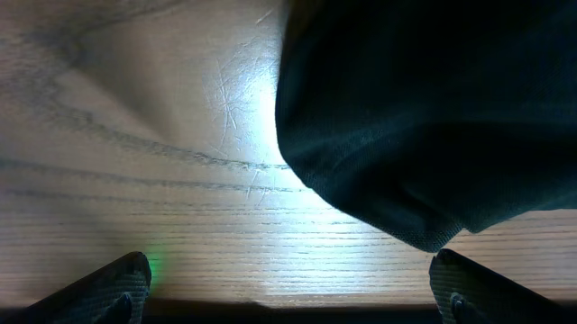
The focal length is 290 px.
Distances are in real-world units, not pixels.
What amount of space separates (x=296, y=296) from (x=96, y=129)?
0.500ft

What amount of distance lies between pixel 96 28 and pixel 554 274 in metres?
0.27

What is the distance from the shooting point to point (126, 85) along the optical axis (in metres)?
0.10

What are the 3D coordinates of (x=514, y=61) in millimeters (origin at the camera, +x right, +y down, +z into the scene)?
(71, -32, 92)

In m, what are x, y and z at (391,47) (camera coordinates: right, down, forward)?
(0.032, -0.036, 0.091)

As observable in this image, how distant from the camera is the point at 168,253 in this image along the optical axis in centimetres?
16.4

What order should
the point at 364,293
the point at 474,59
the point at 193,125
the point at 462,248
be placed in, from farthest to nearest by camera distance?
the point at 364,293 → the point at 462,248 → the point at 193,125 → the point at 474,59

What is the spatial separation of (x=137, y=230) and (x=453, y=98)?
6.17 inches

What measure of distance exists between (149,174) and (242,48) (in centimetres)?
7.1

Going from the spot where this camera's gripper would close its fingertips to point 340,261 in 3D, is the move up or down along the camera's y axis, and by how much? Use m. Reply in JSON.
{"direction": "down", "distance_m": 0.024}

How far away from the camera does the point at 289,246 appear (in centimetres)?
16.1

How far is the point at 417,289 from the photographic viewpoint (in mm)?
189

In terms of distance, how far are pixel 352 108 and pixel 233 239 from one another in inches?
3.84

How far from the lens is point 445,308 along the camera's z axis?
86 mm

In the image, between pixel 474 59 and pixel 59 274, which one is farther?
pixel 59 274

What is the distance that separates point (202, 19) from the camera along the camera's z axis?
0.295 feet

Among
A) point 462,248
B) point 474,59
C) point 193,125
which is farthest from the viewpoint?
point 462,248

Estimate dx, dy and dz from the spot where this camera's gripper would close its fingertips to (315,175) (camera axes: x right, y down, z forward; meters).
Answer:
(0.011, -0.028, 0.025)

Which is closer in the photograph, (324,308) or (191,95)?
(191,95)

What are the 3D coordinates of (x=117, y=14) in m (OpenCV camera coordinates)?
(-0.053, -0.045, 0.089)

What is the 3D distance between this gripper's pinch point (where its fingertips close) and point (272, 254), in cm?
7.2

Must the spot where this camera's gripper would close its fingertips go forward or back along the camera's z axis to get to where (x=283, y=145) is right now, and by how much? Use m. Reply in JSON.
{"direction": "forward", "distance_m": 0.018}

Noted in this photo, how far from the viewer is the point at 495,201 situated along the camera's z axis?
0.11 metres

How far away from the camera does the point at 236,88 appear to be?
0.10 metres

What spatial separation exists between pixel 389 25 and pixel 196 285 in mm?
179

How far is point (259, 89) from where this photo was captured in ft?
0.34

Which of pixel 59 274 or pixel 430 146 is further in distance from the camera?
pixel 59 274
